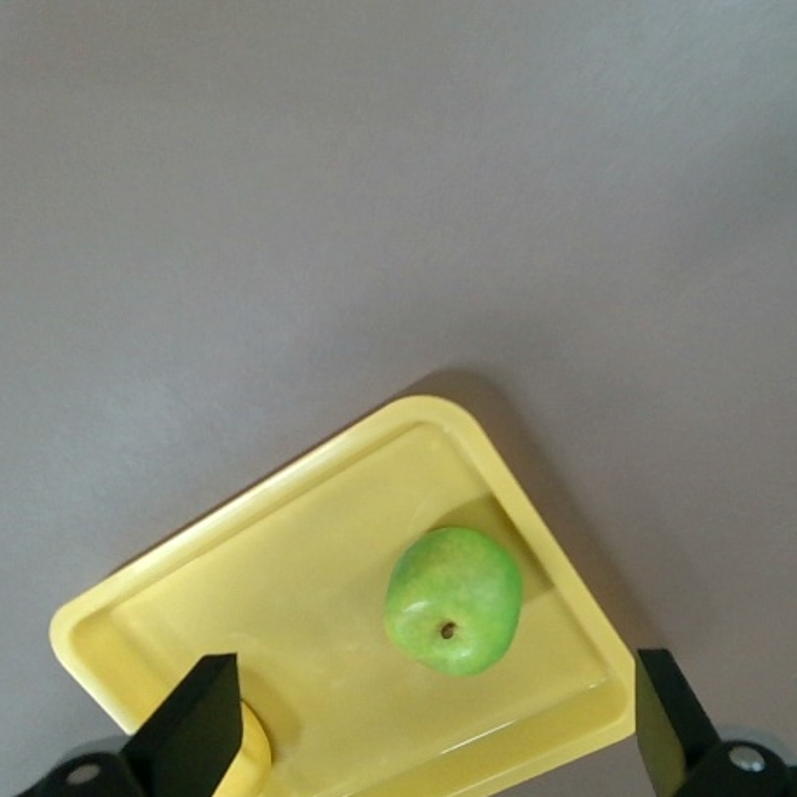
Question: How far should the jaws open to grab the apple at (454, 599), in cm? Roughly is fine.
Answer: Approximately 7 centimetres.

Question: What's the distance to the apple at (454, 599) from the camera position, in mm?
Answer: Its depth is about 358 millimetres.

